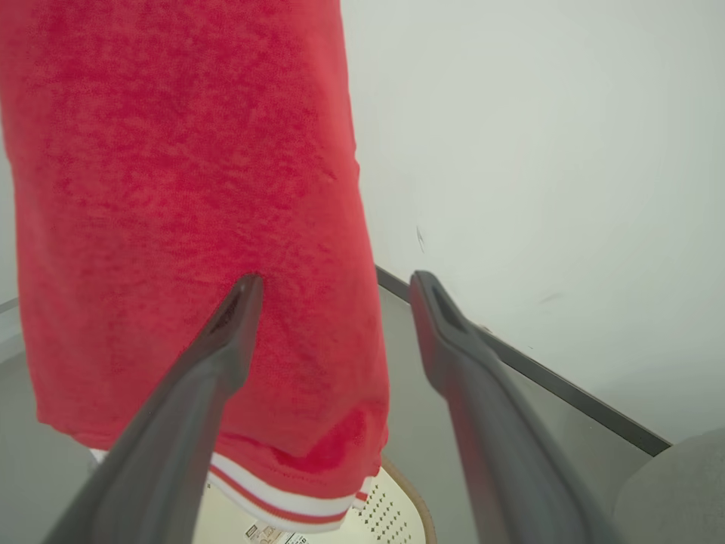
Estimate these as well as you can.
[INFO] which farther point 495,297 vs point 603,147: point 495,297
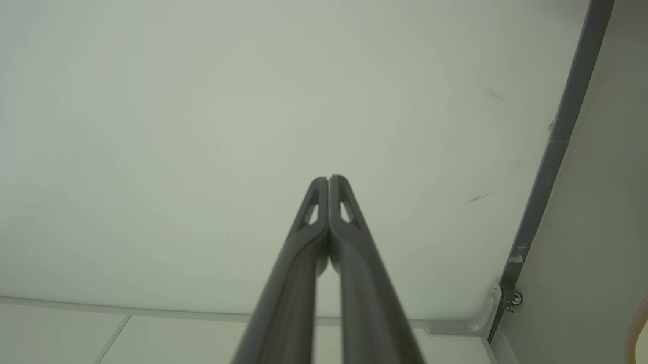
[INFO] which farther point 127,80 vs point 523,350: point 523,350
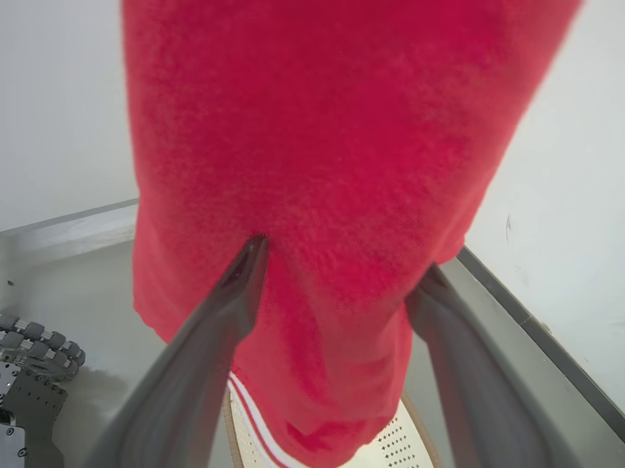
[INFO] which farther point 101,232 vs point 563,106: point 101,232
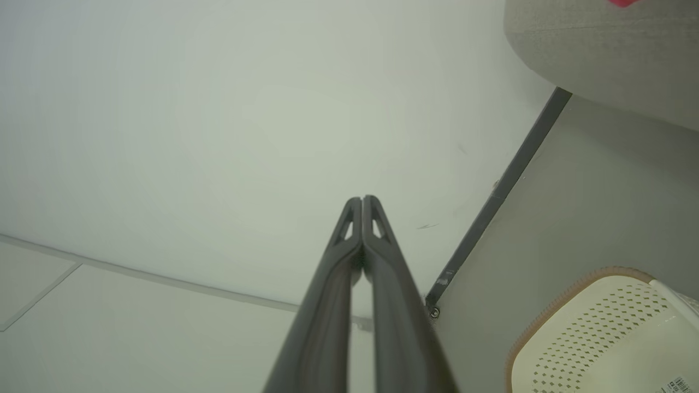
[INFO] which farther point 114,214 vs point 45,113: point 114,214
